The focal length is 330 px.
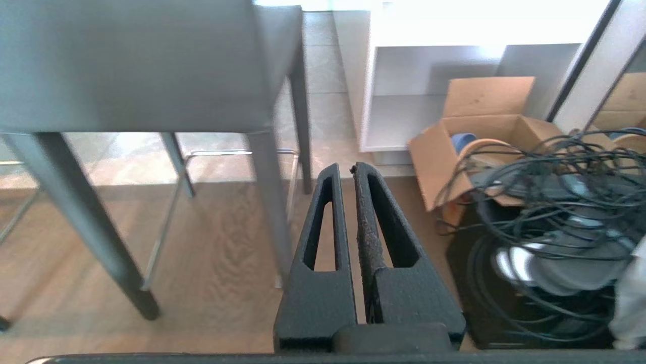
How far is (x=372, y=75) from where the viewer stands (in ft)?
2.84

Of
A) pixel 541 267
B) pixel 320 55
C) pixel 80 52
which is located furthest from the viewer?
pixel 320 55

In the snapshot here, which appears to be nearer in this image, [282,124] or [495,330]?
[495,330]

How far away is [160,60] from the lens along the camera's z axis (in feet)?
1.12

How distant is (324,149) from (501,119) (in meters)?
0.58

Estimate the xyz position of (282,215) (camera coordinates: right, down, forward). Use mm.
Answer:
(-68, 48, 518)

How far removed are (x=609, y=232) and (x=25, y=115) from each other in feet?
2.80

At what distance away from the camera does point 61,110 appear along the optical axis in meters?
0.38

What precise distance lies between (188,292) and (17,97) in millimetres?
572

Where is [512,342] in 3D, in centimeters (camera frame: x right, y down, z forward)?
(36.2, 30.4, 62.5)

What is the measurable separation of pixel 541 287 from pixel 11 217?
1384 millimetres

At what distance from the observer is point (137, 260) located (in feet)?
2.87

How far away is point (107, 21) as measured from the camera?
0.31m

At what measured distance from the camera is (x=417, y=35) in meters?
0.81

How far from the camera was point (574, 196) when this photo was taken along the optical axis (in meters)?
0.59

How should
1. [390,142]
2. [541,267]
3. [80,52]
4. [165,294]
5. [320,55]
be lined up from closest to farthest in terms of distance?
[80,52], [541,267], [165,294], [390,142], [320,55]

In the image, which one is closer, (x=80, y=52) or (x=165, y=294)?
(x=80, y=52)

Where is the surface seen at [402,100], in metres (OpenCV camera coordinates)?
(0.289, -0.319, 1.218)

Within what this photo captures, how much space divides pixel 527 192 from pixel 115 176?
47.83 inches

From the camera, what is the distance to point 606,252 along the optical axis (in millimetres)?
505

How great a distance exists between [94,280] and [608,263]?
42.98 inches

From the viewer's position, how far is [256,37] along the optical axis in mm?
328

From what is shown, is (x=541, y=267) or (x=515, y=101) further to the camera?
(x=515, y=101)
